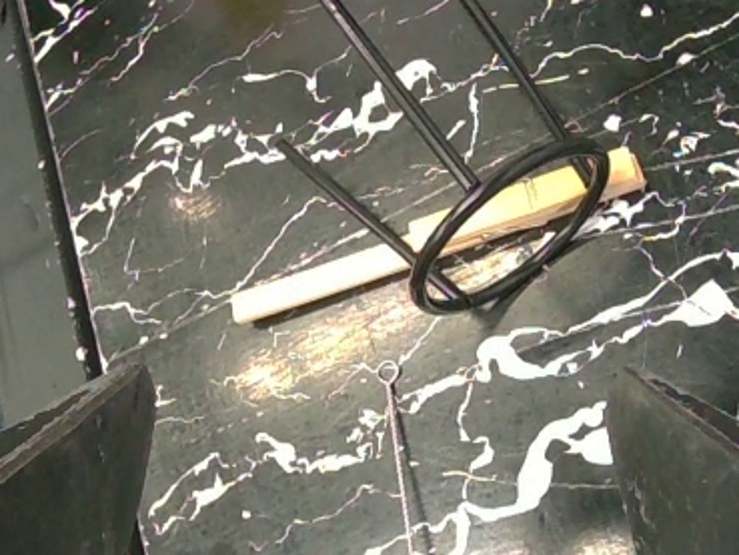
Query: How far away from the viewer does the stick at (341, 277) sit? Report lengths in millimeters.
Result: Approximately 326 millimetres.
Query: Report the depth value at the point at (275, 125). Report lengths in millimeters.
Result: Somewhere near 371 millimetres.
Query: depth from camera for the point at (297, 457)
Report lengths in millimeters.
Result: The depth is 325 millimetres.
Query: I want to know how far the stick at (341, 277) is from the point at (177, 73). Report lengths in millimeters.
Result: They're about 156 millimetres apart.
